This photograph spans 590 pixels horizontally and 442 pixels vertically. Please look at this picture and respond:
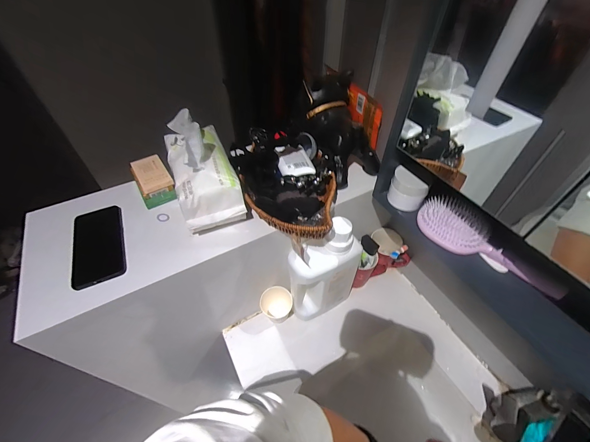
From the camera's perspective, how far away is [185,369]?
2.560 ft

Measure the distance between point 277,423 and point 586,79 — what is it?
1.913 m

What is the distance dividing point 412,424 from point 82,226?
0.887m

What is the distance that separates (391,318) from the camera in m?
0.714

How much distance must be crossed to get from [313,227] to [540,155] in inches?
64.02

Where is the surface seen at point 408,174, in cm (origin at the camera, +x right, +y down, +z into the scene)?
(20.6, -8.5, 49.8)

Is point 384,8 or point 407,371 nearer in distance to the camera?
point 384,8

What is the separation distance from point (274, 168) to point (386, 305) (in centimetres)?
49.7

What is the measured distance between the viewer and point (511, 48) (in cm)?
28.1

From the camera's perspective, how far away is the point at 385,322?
701 millimetres

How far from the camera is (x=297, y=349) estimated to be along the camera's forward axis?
26.44 inches

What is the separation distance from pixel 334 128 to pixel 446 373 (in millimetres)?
616

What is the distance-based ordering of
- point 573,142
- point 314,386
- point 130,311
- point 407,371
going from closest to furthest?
point 130,311 → point 314,386 → point 407,371 → point 573,142

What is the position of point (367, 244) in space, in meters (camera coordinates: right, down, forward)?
(0.181, 0.060, 0.688)

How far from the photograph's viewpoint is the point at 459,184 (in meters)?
0.612

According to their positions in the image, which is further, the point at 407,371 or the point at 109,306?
the point at 407,371

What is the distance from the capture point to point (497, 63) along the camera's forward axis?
11.65 inches

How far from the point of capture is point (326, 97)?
581mm

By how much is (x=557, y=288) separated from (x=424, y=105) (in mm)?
427

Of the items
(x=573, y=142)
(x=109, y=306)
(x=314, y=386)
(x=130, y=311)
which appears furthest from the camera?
(x=573, y=142)

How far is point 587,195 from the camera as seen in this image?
1.773ft

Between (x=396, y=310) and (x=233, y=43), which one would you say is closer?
(x=396, y=310)

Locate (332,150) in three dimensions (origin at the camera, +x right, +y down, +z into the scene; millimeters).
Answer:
(80, -149, 578)
